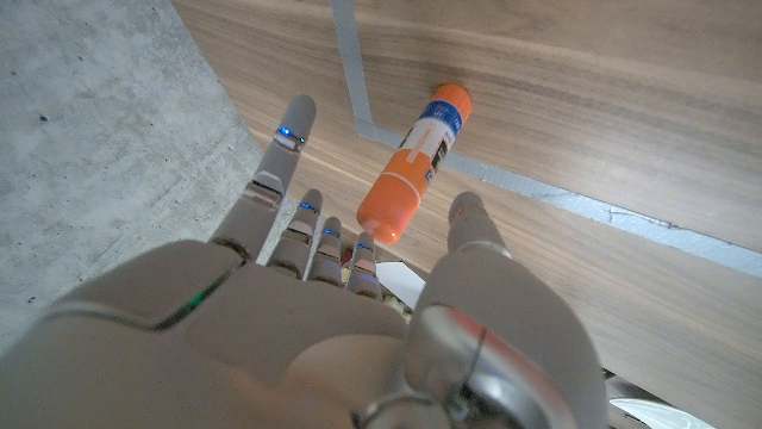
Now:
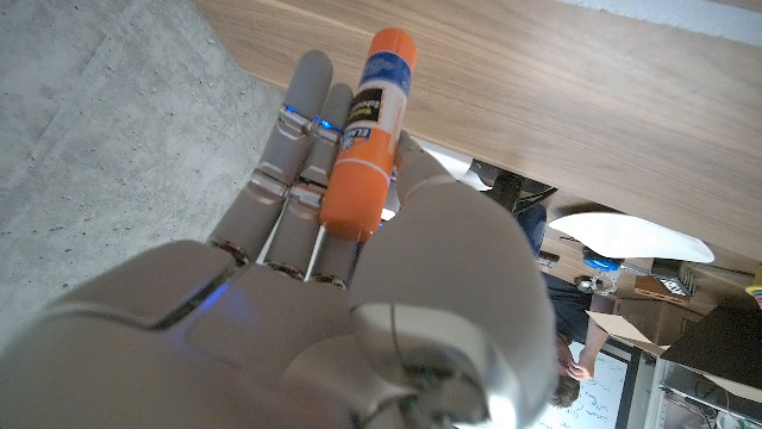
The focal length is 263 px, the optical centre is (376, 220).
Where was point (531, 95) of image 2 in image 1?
[584, 289]
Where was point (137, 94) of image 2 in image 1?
[193, 220]
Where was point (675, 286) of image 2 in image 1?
out of view
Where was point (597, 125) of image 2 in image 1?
[672, 337]
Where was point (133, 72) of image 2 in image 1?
[196, 203]
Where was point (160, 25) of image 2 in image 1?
[230, 167]
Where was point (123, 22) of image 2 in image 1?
[200, 166]
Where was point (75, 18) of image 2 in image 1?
[162, 167]
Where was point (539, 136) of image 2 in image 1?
[595, 324]
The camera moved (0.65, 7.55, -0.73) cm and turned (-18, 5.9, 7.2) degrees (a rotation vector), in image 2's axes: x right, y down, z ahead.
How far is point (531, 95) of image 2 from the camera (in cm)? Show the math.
In image 1: (584, 289)
Lens distortion: small, but non-square pixels can throw off triangulation
Depth: about 27.8 cm
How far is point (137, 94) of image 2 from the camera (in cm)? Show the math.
In image 1: (193, 220)
Lens distortion: small, but non-square pixels can throw off triangulation
Depth: about 35.0 cm
